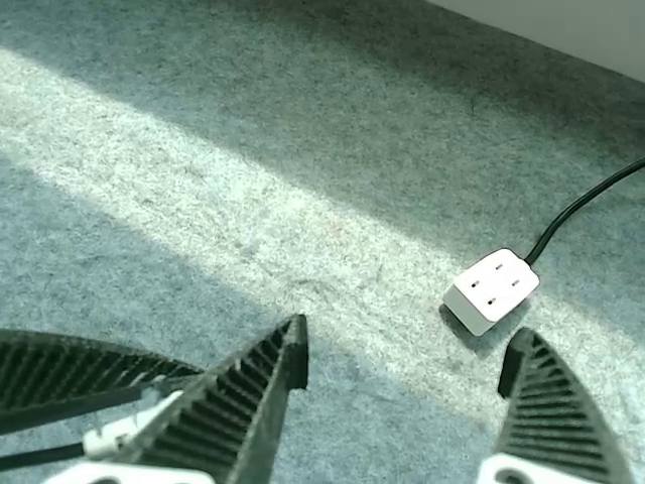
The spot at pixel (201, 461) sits 8 cm from the camera.
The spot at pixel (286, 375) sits 11 cm from the camera.
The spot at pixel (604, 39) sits 30 cm from the camera.
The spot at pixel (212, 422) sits 8 cm from the camera.
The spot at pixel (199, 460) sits 8 cm from the camera.
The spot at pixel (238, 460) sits 8 cm from the camera.
